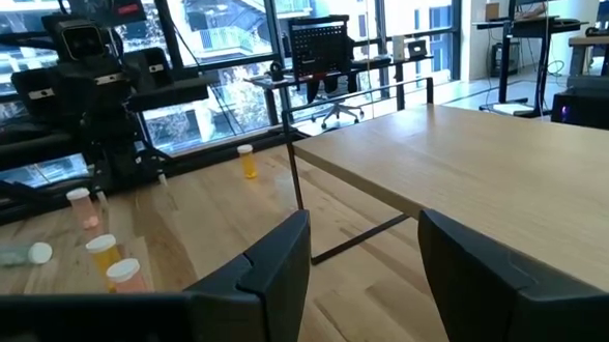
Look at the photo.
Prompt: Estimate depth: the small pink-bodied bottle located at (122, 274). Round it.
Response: about 30 centimeters

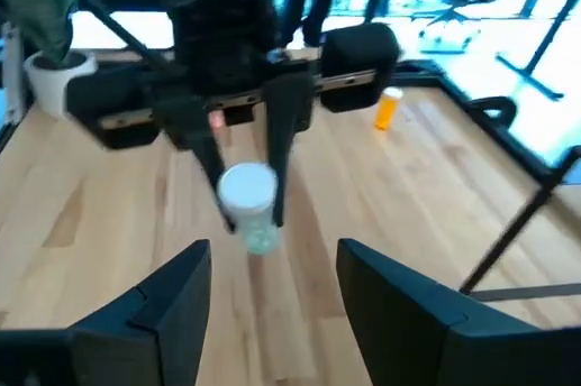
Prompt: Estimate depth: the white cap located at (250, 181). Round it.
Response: about 18 centimeters

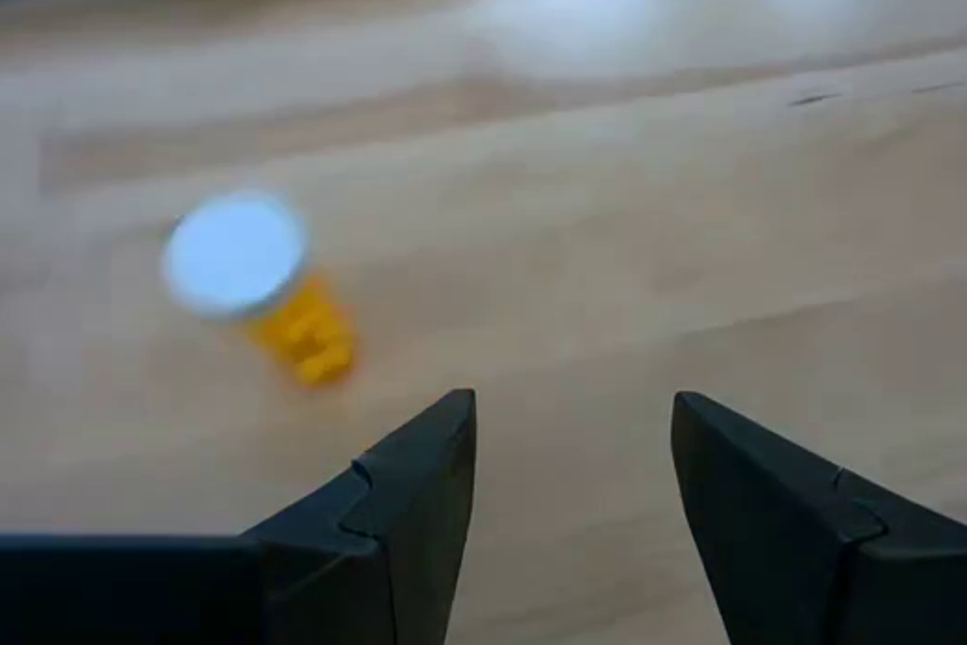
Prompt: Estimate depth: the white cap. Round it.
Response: about 12 centimeters

